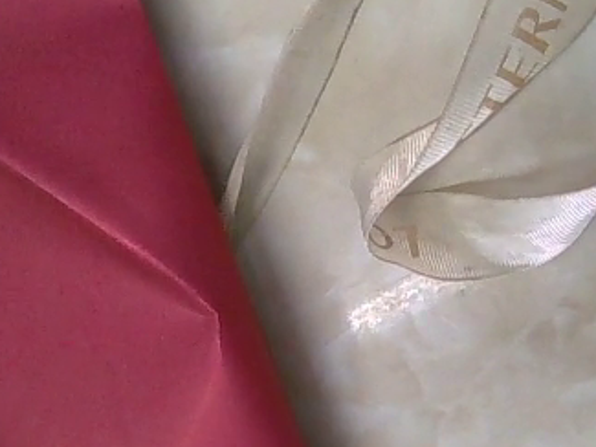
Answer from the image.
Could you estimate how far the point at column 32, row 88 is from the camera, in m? The depth is 0.195 m.
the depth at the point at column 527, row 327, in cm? Its depth is about 18.2 cm.
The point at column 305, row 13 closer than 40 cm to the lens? yes
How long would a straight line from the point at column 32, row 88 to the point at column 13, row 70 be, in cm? Just about 0.6 cm.
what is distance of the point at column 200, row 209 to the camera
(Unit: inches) 7.8 in from the camera.
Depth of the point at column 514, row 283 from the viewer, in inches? Close to 7.1 in.
